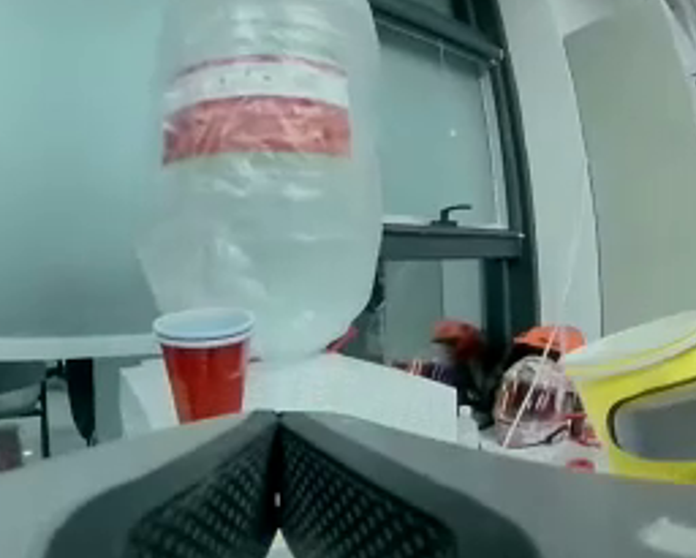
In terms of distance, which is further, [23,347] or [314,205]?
[23,347]

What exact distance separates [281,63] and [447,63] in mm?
1423

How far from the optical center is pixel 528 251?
1.621 metres

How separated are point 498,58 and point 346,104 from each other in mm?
1569

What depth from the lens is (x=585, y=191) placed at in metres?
1.427

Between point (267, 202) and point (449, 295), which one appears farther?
point (449, 295)

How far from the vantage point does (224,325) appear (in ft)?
0.909

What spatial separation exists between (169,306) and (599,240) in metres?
1.519

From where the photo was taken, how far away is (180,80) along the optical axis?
0.346 m

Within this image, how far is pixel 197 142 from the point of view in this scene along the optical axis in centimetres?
34.2

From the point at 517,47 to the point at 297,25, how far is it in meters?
1.639

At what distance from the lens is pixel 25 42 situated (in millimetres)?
648

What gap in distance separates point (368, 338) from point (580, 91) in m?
1.258

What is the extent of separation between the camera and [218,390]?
268 millimetres

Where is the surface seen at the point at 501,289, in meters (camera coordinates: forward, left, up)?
(1.705, -0.632, -0.053)

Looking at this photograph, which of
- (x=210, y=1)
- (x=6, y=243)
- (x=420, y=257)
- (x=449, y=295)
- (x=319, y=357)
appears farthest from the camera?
(x=449, y=295)

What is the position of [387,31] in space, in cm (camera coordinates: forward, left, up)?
(131.9, -17.0, 87.4)

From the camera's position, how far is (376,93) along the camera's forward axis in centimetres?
45.6

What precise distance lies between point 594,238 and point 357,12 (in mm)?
1358

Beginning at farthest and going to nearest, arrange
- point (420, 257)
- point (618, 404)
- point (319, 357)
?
point (420, 257) > point (319, 357) > point (618, 404)

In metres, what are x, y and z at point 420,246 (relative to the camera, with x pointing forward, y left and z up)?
(1.297, -0.226, 0.099)

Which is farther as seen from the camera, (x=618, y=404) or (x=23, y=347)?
(x=23, y=347)

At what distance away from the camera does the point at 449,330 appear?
1821 mm
